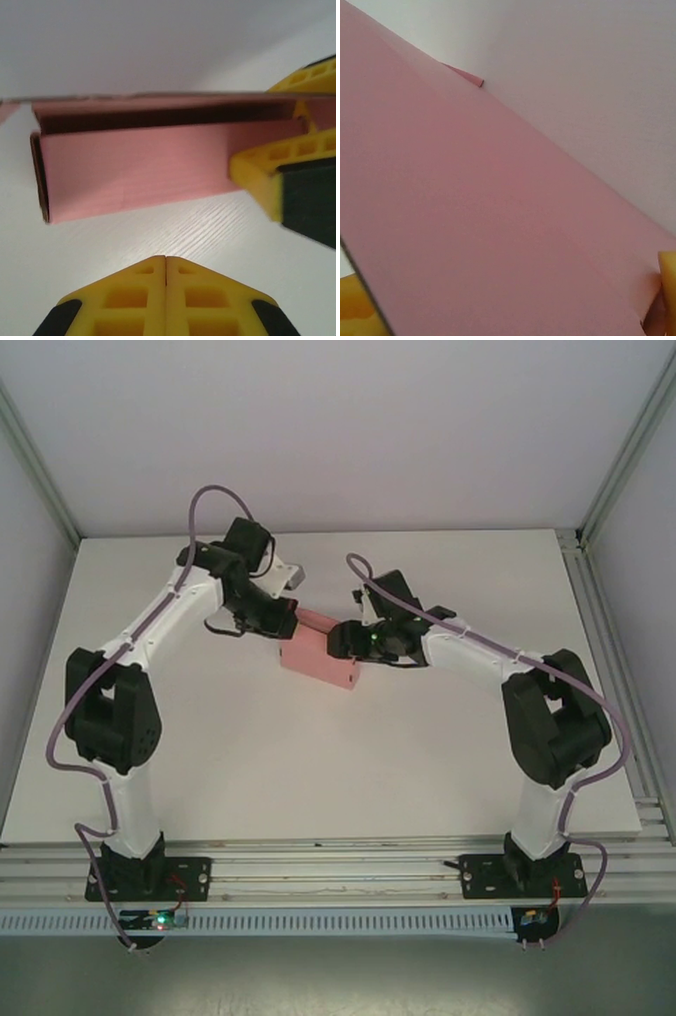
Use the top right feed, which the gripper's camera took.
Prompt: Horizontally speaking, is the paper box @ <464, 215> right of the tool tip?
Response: No.

